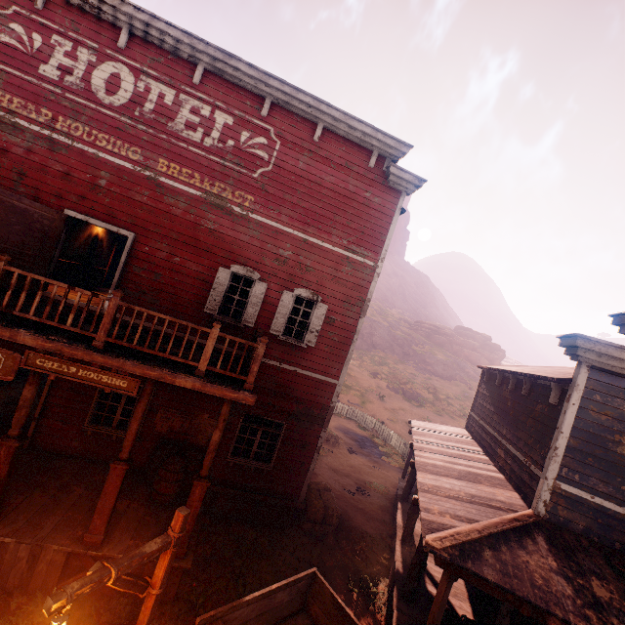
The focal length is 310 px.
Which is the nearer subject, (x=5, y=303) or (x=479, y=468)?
(x=5, y=303)

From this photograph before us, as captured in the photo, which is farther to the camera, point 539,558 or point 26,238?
point 26,238

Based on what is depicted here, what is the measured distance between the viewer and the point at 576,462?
21.3ft

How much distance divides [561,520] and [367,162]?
10.3 metres

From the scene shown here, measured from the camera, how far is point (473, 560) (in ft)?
16.6

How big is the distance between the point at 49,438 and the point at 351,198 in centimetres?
1102

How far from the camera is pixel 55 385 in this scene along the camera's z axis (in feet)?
27.6

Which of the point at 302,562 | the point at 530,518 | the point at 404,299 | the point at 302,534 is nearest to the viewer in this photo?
the point at 530,518

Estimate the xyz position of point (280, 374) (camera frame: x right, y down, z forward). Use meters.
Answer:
(-0.99, 1.93, 9.71)

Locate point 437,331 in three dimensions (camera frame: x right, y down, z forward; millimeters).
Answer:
(21951, 3357, 55094)

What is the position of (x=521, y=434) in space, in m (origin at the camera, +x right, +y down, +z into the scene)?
(5.61, 3.26, 8.37)

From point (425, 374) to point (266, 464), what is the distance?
1472 inches

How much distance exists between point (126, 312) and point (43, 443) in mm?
4124

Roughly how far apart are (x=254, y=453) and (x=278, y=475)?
106cm

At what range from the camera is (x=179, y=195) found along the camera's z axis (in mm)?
8875

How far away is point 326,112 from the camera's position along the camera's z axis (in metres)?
9.37

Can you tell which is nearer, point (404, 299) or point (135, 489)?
point (135, 489)

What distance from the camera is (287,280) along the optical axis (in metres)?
9.63

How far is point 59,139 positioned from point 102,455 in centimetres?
859

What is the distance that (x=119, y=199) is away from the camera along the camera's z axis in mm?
8562

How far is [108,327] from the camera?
5809mm

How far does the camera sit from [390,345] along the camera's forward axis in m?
48.0

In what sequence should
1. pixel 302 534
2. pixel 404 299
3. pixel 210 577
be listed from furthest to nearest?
1. pixel 404 299
2. pixel 302 534
3. pixel 210 577
